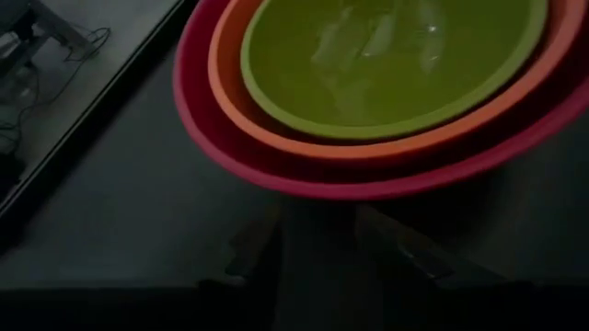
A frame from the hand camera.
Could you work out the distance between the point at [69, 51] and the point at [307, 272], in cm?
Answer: around 347.1 centimetres
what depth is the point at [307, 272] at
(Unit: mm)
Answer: around 229 millimetres
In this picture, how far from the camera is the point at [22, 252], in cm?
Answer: around 35.9 centimetres
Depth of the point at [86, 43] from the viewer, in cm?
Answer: around 255.2 centimetres
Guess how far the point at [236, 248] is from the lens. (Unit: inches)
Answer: around 2.8 inches
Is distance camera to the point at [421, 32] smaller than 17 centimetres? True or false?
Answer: false
